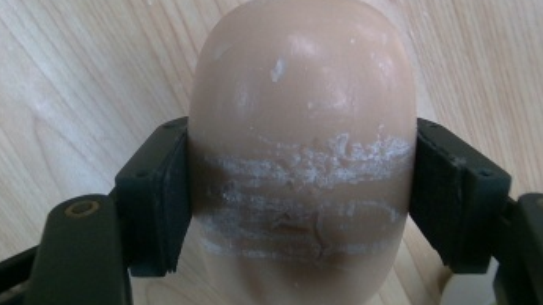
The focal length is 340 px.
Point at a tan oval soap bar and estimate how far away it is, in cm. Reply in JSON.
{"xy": [302, 120], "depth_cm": 6.7}
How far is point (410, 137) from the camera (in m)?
0.077
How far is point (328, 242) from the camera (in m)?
0.075
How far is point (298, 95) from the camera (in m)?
0.067
